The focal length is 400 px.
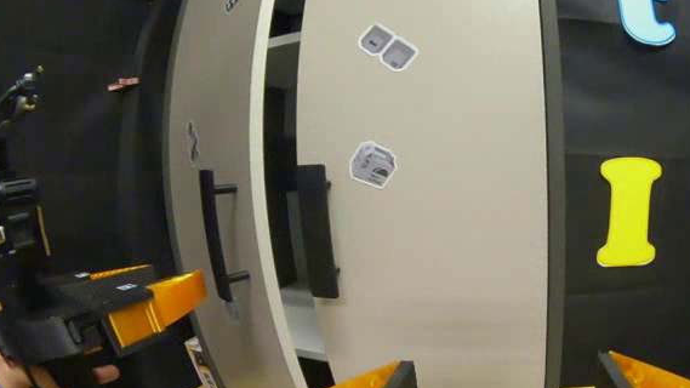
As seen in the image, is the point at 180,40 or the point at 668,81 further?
the point at 668,81

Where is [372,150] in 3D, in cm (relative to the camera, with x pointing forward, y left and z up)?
(38.5, -2.7, 4.8)

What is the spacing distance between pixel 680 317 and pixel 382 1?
1152 mm

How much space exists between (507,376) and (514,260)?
160 mm

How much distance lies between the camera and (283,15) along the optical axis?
0.75 meters

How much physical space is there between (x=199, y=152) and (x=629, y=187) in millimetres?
946

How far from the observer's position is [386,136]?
37.8cm

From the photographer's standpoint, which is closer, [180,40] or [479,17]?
[479,17]

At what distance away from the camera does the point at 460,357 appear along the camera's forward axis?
14.85 inches

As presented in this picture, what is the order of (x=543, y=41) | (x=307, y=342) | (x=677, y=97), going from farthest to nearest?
(x=677, y=97)
(x=307, y=342)
(x=543, y=41)

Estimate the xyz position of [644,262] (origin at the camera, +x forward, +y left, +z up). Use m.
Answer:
(0.780, -0.761, -0.217)

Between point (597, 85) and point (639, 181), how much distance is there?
310 millimetres

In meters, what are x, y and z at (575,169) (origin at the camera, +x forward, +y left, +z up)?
(0.833, -0.559, 0.071)

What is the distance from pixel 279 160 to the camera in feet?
2.66

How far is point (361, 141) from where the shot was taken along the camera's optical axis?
0.39 meters

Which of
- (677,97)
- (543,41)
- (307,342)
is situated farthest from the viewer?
(677,97)

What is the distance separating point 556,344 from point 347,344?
0.23 m

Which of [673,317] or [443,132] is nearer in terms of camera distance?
[443,132]

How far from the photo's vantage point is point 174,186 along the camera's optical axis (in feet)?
1.81

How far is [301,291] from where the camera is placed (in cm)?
76.8

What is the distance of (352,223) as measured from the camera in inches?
15.81

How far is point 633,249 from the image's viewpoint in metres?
0.79

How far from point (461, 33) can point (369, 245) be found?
25.8 centimetres
